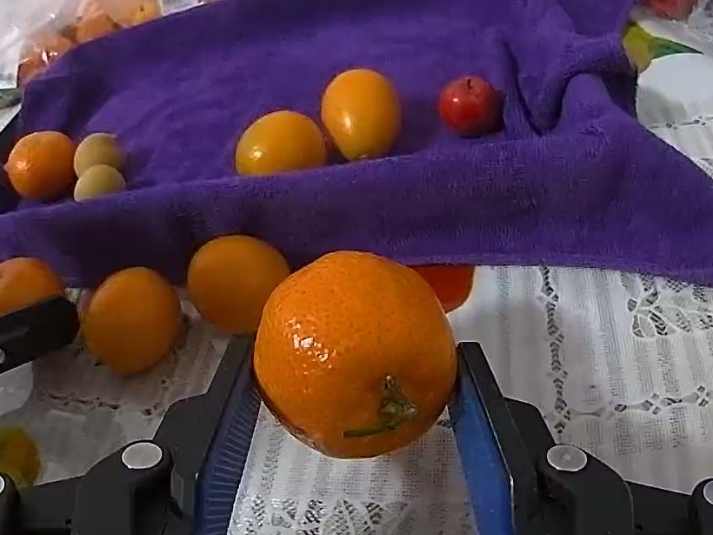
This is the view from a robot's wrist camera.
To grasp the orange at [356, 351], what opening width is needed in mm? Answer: 39
